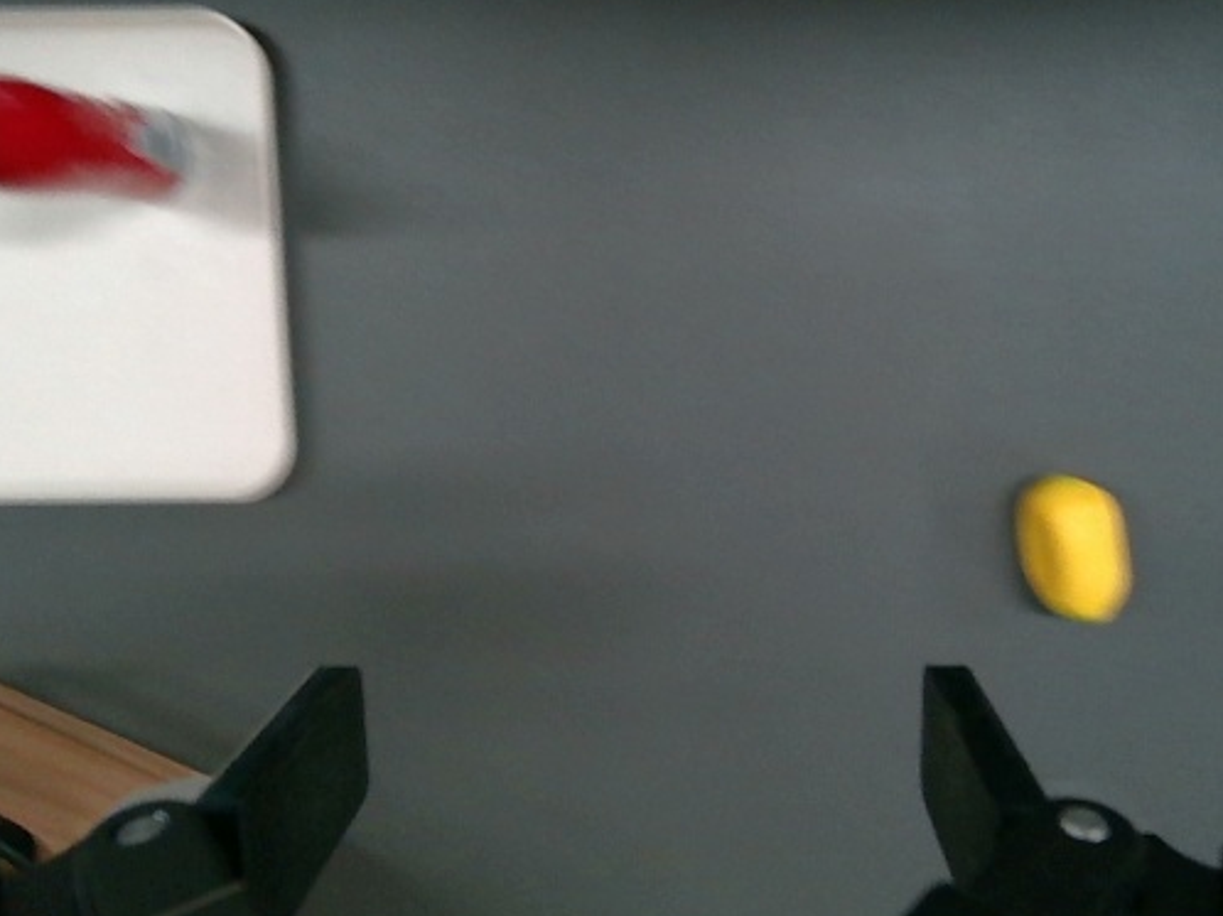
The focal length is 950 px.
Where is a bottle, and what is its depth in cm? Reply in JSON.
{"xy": [6, 131], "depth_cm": 38.7}
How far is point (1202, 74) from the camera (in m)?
0.514
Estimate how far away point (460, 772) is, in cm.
55.8
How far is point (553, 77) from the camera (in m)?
0.508
